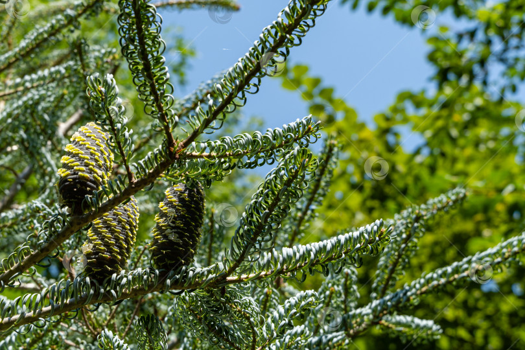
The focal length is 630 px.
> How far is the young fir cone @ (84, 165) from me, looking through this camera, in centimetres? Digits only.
37.2
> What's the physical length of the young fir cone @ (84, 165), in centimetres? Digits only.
5.1
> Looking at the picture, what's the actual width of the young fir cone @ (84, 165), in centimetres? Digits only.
3.0
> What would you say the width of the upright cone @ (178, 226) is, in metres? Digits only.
0.029
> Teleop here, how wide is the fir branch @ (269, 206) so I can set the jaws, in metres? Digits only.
0.022
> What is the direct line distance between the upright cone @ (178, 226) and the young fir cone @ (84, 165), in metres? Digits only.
0.067
